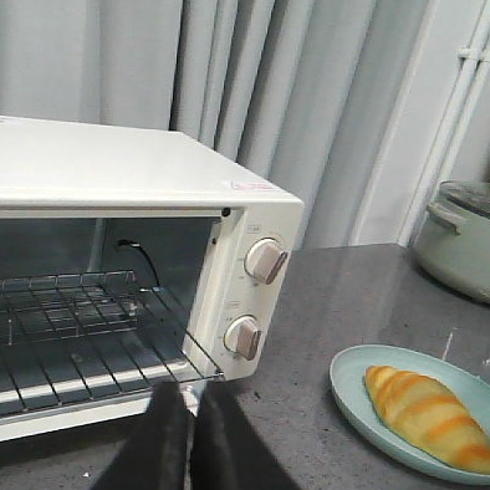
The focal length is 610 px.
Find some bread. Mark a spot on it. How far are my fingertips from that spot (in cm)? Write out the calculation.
Where the fingertips would meet: at (192, 425), depth ≈ 11.6 cm
Bread: at (411, 401), depth ≈ 57.8 cm
Forward = object depth − fingertip depth = 57.8 − 11.6 = 46.2 cm
Right of the fingertips ≈ 20.3 cm
Down from the fingertips ≈ 10.7 cm
Straight-line distance = √(forward² + right² + down²) = √(46.2² + 20.3² + 10.7²) = 51.6 cm
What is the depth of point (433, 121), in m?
1.070
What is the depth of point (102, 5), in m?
0.661
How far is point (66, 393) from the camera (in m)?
0.470
